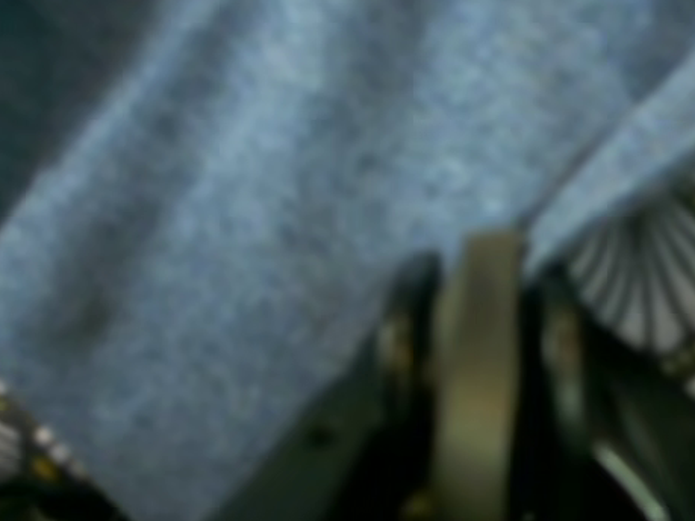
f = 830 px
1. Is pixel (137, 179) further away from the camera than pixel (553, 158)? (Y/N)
Y
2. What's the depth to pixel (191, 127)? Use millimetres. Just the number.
144
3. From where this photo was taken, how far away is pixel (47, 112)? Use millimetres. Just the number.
171
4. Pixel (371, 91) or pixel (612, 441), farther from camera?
pixel (371, 91)
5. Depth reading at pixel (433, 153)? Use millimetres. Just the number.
123
